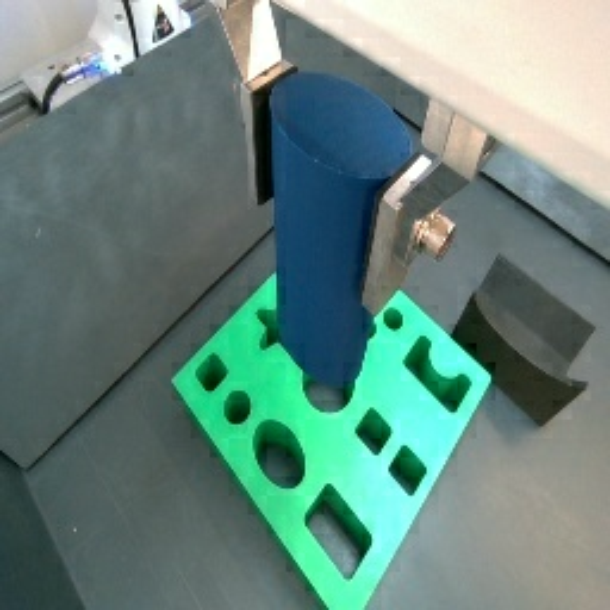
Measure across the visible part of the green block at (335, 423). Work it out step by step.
True size: about 22.8 cm
Opposite edges: (256, 503), (434, 325)
Size in the image = sqrt((434 - 256)^2 + (503 - 325)^2) = 252 px
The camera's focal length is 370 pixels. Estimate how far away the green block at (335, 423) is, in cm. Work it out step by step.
Depth = focal length * true size / size in the image = 370 * 22.8 / 252 = 33.5 cm
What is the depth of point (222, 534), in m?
0.355
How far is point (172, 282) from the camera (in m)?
0.444
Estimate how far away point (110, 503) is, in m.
0.365
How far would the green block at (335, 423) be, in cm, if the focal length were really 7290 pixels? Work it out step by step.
Depth = focal length * true size / size in the image = 7290 * 22.8 / 252 = 659.6 cm
